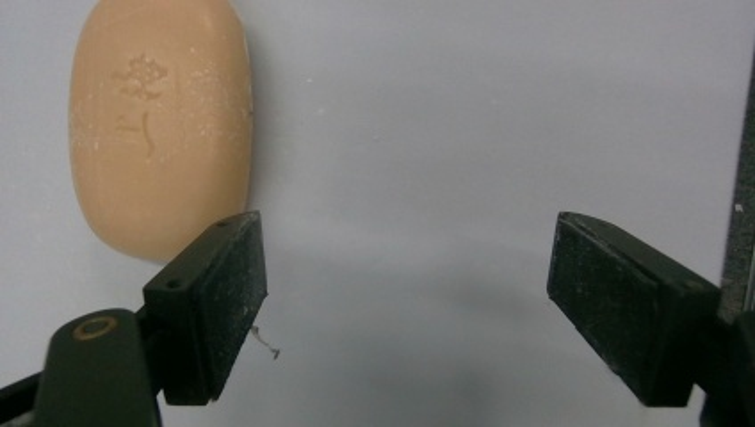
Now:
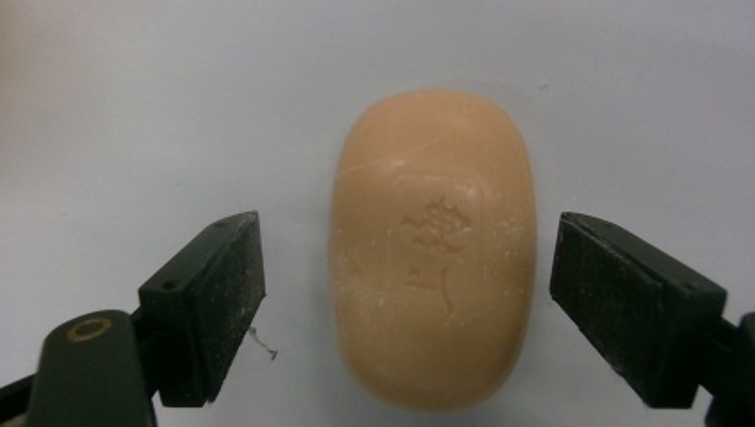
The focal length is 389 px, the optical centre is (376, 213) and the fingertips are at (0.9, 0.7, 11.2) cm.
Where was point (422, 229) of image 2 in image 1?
[127, 81]
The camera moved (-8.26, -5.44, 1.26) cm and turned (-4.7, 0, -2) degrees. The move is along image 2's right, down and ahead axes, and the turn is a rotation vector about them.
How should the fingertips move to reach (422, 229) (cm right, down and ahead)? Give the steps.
In image 1: (127, 81)
Lens distortion: small
Without the rotation = (127, 81) rotated by (4.7, 0, 2) degrees = (124, 35)
Parallax in x = 124 - 422 = -298 px
Pixels from centre = 124 - 376 = -252 px
Depth = (focal length * move right - pixels from centre * move ahead) / parallax = (389 * (-8.26) - (-252) * 1.26) / (-298) = (-3213.14 - (-317.52)) / (-298) = -2895.62 / (-298) = 9.7 cm
Right of the camera = (x - centre x) * depth / focal length = (422 - 376) * 9.7 / 389 = 1.1 cm
Down from the camera = (y - centre y) * depth / focal length = (229 - 213) * 9.7 / 389 = 0.4 cm
From the fingertips = (right, down, depth) - fingertips = (1.1, 0.4, 9.7) - (0.9, 0.7, 11.2) = (0.2, -0.3, -1.5) cm
Would the fingertips close on that exact spot? yes
